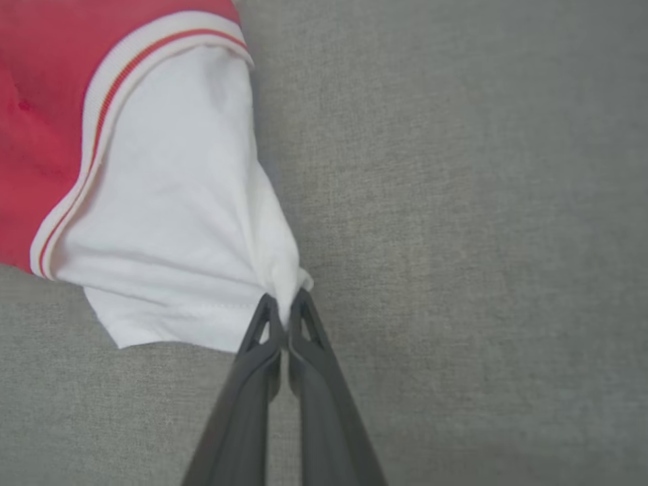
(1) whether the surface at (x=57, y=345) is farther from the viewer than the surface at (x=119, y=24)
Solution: yes
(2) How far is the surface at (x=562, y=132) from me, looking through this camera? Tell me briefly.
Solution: 12.0 cm from the camera.
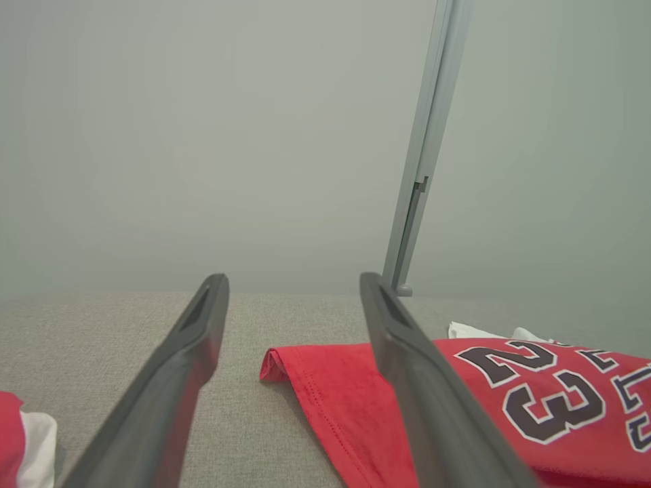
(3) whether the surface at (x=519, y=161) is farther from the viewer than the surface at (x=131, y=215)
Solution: yes
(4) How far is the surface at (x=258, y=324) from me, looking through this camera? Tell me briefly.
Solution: 37.7 cm from the camera.
